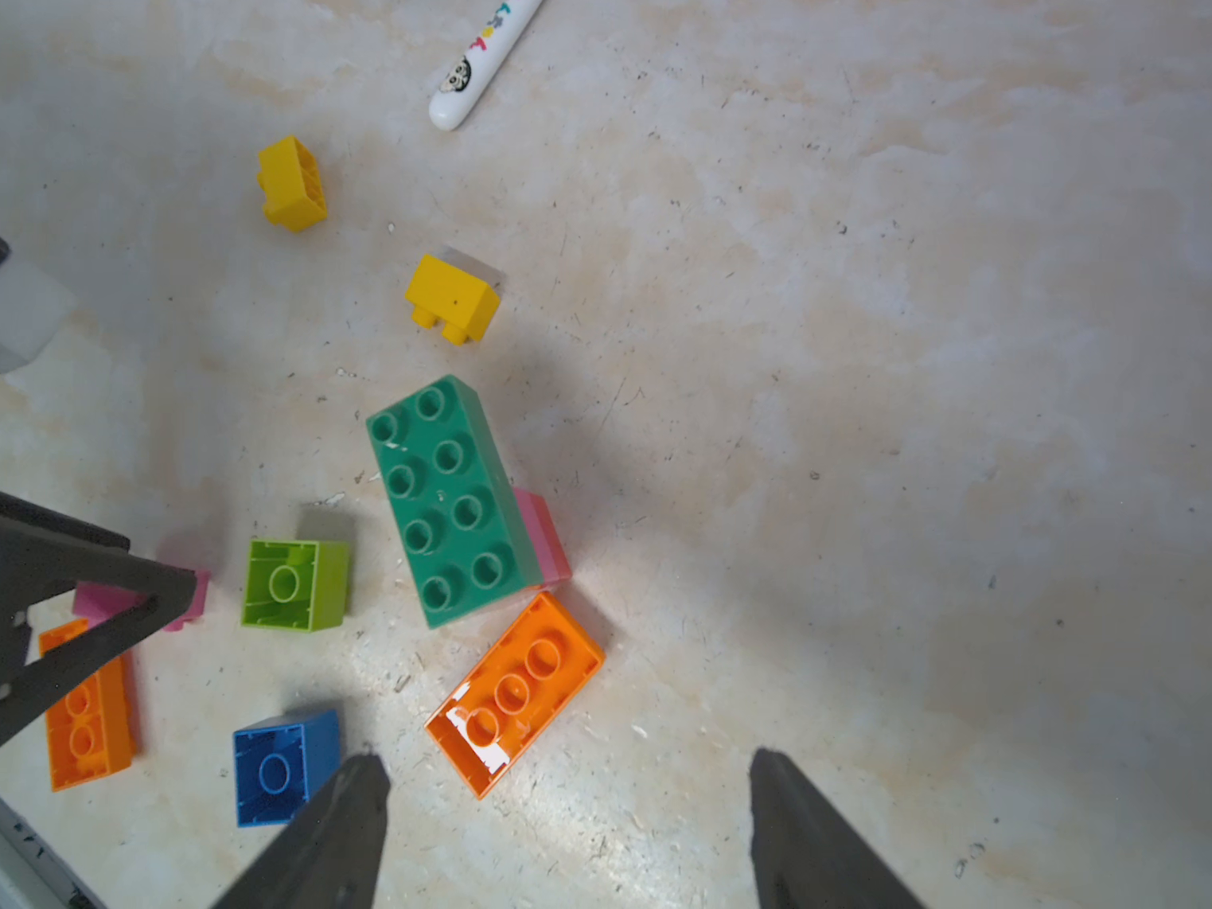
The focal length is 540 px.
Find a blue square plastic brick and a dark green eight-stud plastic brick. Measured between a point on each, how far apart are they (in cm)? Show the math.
Blue square plastic brick: at (284, 763), depth: about 19.5 cm
Dark green eight-stud plastic brick: at (453, 500), depth: about 15.5 cm
Offset in the image plane: about 11.5 cm
Depth offset = 19.5 - 15.5 = 4.0 cm
Straight-line distance = sqrt(offset in the image plane^2 + depth offset^2) = sqrt(11.5^2 + 4.0^2) = 12.2 cm
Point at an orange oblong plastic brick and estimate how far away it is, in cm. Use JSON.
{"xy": [515, 693], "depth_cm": 19.1}
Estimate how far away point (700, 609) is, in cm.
18.8
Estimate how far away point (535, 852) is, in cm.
19.0
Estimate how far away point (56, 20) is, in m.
0.306
